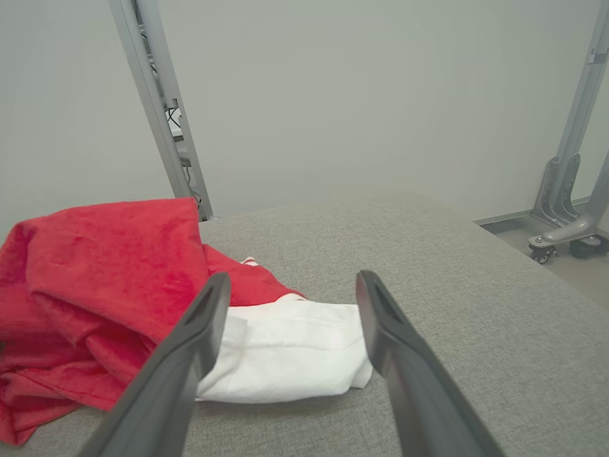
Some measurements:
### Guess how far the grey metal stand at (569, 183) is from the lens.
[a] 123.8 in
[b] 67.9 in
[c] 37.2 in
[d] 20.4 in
[c]

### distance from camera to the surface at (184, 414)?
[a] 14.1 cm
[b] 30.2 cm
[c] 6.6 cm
[c]

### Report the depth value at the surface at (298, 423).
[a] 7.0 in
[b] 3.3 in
[a]

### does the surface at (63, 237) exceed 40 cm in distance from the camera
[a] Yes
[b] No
[b]

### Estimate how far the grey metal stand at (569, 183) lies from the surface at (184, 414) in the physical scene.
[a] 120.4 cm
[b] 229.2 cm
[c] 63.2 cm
[a]

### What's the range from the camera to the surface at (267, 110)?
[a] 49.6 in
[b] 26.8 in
[b]

